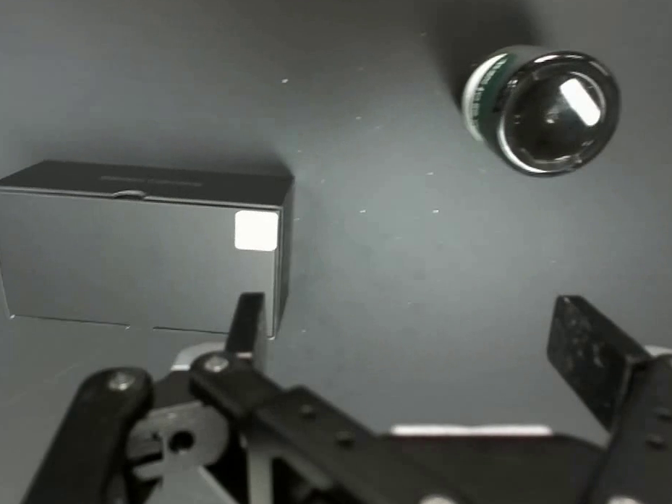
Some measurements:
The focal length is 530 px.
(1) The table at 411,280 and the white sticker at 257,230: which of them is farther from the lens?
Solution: The table.
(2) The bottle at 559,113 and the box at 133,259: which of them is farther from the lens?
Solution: The box.
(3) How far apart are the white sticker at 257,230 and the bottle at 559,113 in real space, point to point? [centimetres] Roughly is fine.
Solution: 19cm.
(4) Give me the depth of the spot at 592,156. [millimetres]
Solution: 271mm.
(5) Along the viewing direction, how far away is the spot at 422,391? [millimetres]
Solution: 487mm.
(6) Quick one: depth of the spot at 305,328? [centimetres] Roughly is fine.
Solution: 47cm.
